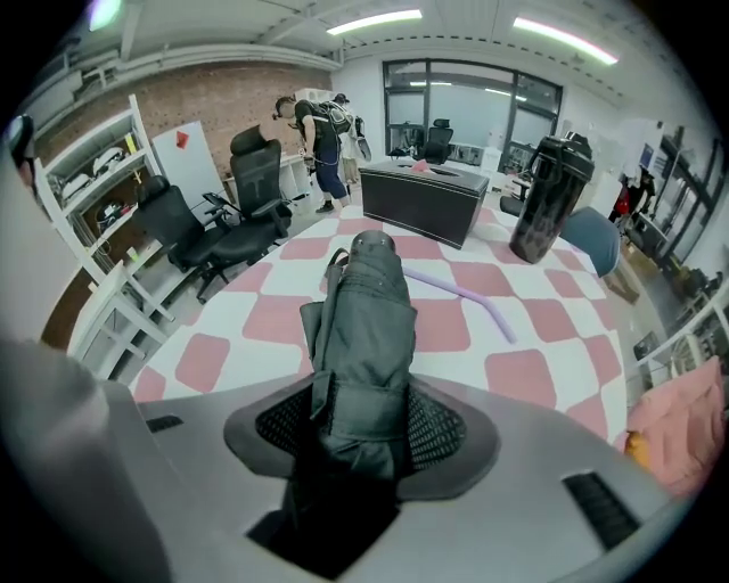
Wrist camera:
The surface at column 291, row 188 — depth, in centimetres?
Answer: It's 248.4 centimetres away.
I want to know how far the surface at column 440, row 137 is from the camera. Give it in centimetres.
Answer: Depth: 236.6 centimetres.
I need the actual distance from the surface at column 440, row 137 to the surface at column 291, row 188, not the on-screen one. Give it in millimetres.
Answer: Close to 2823 millimetres.
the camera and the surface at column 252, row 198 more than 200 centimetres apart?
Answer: No.
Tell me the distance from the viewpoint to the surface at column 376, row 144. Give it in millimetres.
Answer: Maybe 3463 millimetres.
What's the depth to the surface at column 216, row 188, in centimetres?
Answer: Looks like 186.8 centimetres.
